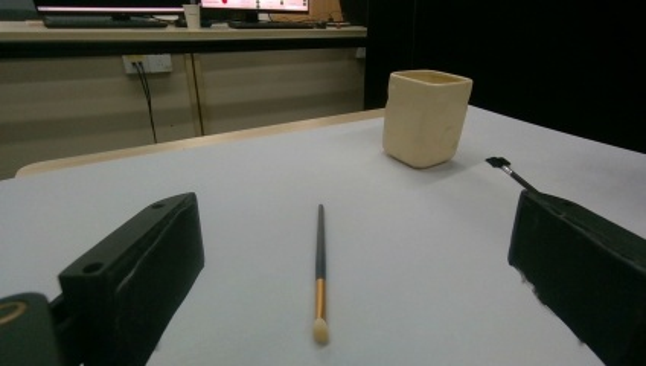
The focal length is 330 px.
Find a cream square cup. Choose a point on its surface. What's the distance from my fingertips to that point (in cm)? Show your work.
Where the fingertips would meet: at (351, 205), depth ≈ 11.4 cm
Cream square cup: at (425, 116), depth ≈ 39.3 cm
Ahead = object depth - fingertip depth = 39.3 - 11.4 = 27.9 cm
Right of the fingertips ≈ 11.2 cm
Down from the fingertips ≈ -8.7 cm
Distance = sqrt(ahead^2 + right^2 + down^2) = sqrt(27.9^2 + 11.2^2 + (-8.7)^2) = 31.3 cm
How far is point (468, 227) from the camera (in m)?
0.320
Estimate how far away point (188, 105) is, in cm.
146.9
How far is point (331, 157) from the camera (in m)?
0.452
